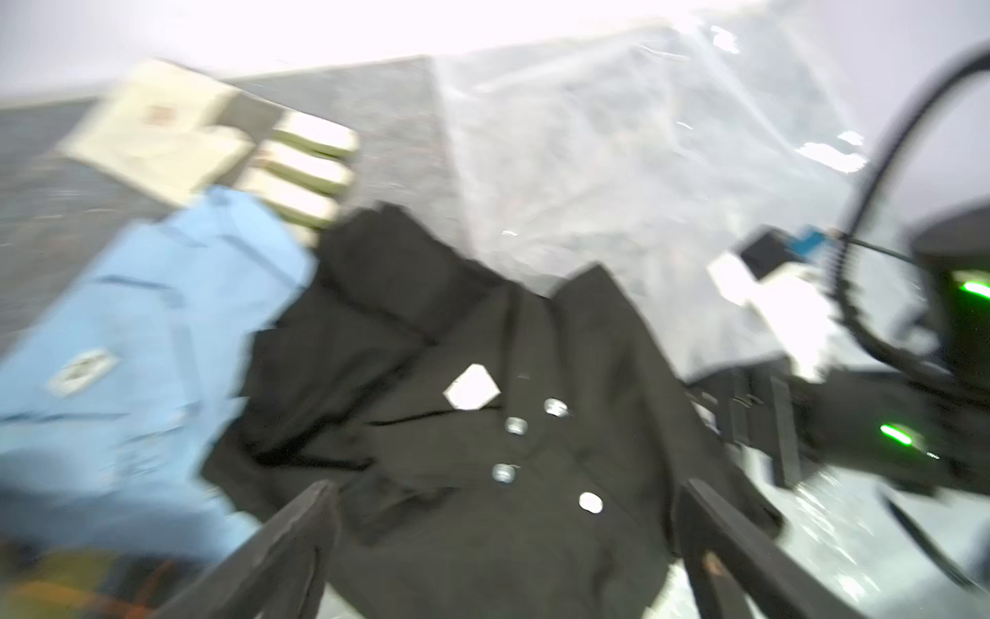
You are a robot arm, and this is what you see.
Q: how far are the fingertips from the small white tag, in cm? 18.1 cm
